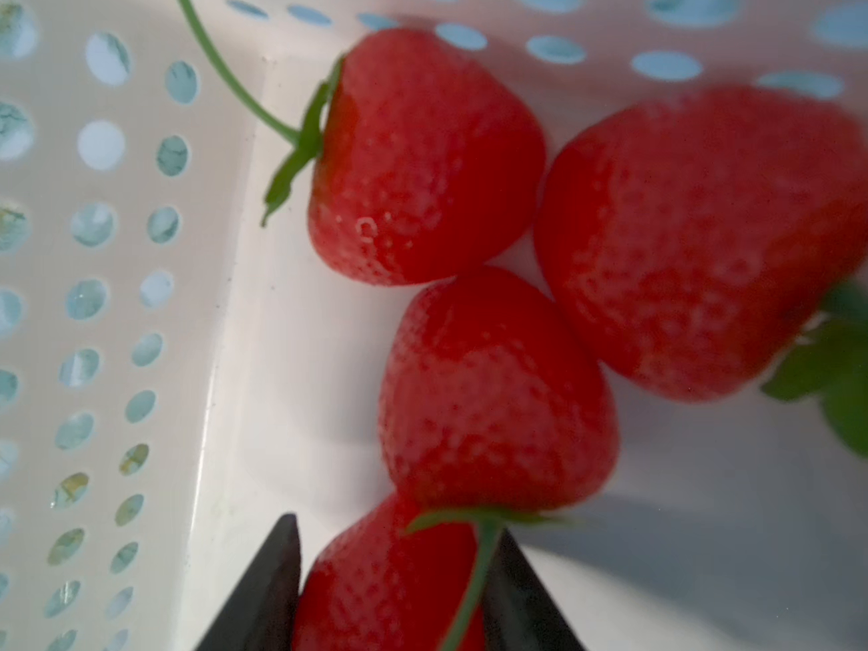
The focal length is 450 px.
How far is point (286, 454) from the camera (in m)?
0.121
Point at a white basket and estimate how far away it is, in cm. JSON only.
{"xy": [762, 564], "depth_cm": 7.8}
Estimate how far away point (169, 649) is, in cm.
14.6
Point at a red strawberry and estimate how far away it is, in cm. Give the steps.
Position in the image: (383, 586)
Opposite edges: (309, 575), (442, 636)
Span in pixels = sqrt((442 - 309)^2 + (636 - 575)^2) = 146 px
True span: about 2.5 cm
Distance from the camera = focal length * true span / span in pixels = 450 * 2.5 / 146 = 7.7 cm
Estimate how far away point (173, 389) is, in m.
0.117
